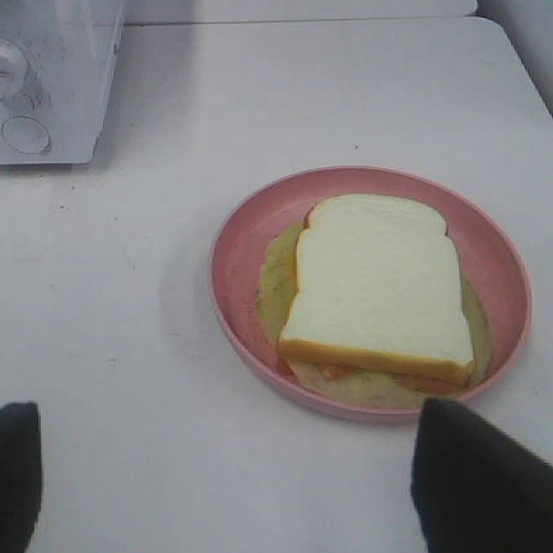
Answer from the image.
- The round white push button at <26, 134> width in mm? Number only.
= 37
